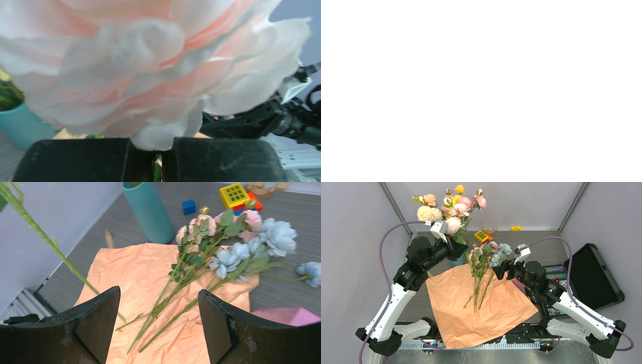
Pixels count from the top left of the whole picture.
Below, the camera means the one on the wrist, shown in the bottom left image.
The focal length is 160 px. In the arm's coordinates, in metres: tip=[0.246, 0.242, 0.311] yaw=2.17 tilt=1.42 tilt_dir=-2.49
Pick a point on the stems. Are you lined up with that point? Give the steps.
Stems: at (170, 295)
Going straight down, the gripper lands at: (198, 338)
Error right in the image ≈ -0.062 m
Error up in the image ≈ 0.113 m
Image right, in the arm's axes = (cos(yaw), sin(yaw)) = (cos(2.17), sin(2.17)) = (-0.564, 0.826)
Image up, in the arm's axes = (-sin(yaw), cos(yaw)) = (-0.826, -0.564)
Move = error right × image right + error up × image up = -0.062 × (-0.564, 0.826) + 0.113 × (-0.826, -0.564) = (-0.058, -0.115) m
New position = tip + move = (0.246, 0.242) + (-0.058, -0.115) = (0.188, 0.127) m
Length of the move = √((-0.058)² + (-0.115)²) = 0.129 m
Lined up (within 0.02 m)? 0.129 ≥ 0.02, so no
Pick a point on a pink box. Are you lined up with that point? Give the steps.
Pink box: at (287, 314)
Going straight down, the gripper lands at: (198, 338)
Error right in the image ≈ 0.137 m
Error up in the image ≈ 0.000 m
Image right, in the arm's axes = (cos(yaw), sin(yaw)) = (cos(2.17), sin(2.17)) = (-0.564, 0.826)
Image up, in the arm's axes = (-sin(yaw), cos(yaw)) = (-0.826, -0.564)
Move = error right × image right + error up × image up = 0.137 × (-0.564, 0.826) + 0.000 × (-0.826, -0.564) = (-0.077, 0.113) m
New position = tip + move = (0.246, 0.242) + (-0.077, 0.113) = (0.169, 0.355) m
Length of the move = √((-0.077)² + 0.113²) = 0.137 m
Lined up (within 0.02 m)? 0.137 ≥ 0.02, so no
